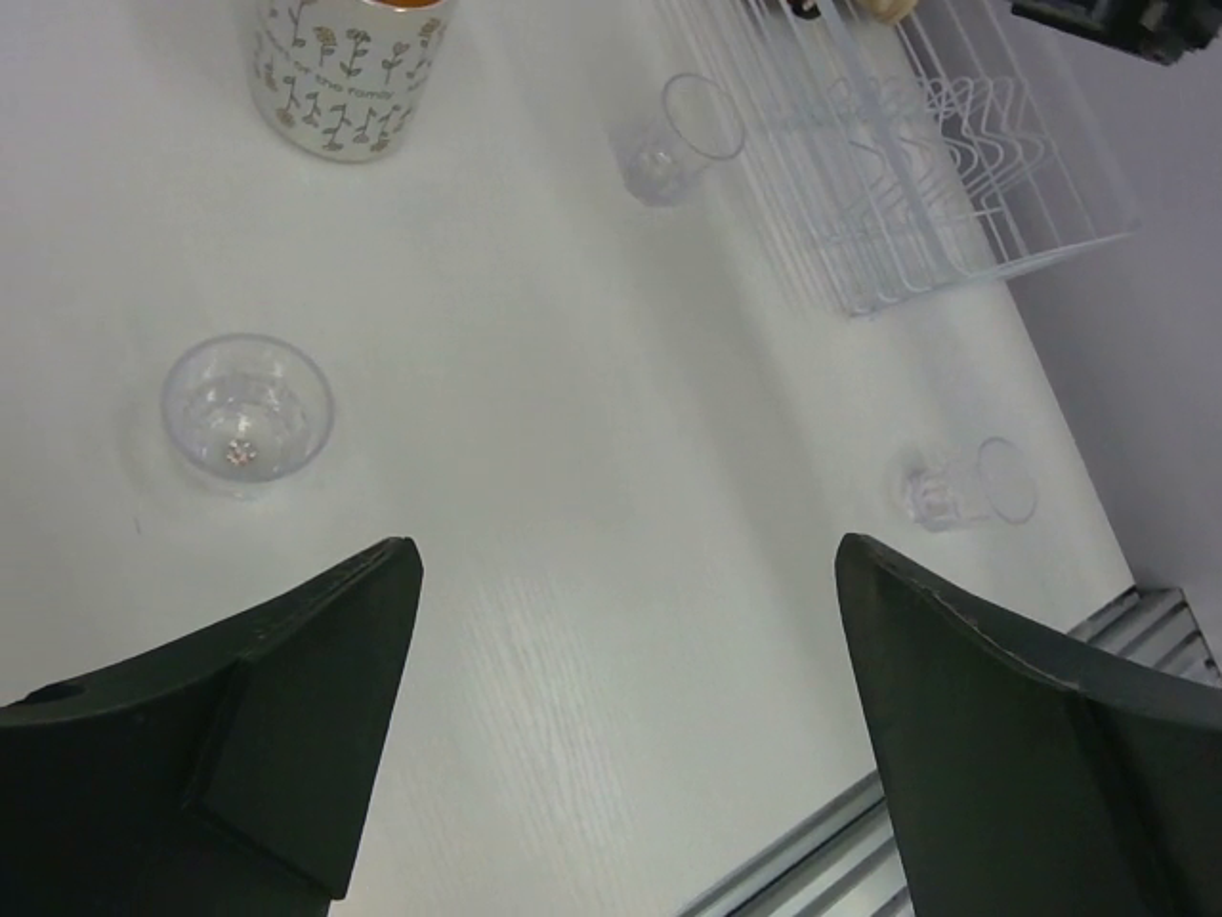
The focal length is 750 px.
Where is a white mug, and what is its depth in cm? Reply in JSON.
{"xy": [340, 67], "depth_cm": 35.4}
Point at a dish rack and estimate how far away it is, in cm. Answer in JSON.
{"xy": [927, 153], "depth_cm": 72.4}
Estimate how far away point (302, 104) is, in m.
0.380
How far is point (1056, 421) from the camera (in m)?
0.707
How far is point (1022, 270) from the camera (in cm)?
64.5
